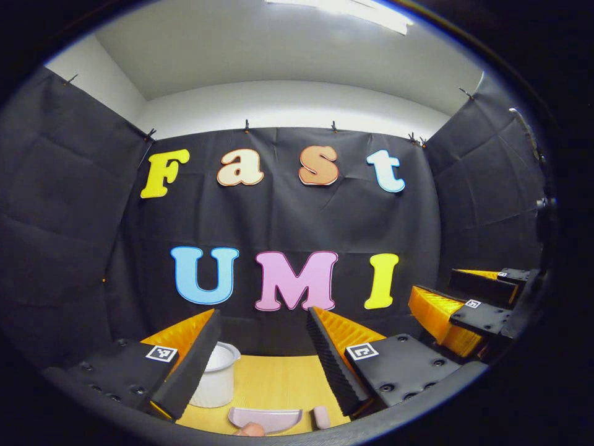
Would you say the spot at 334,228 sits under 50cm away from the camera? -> No
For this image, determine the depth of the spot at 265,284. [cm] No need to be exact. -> 60cm
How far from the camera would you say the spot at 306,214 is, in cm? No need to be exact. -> 65cm
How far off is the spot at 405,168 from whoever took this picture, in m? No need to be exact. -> 0.70m
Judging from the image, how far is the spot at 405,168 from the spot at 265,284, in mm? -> 739mm
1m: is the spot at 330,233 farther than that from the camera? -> No
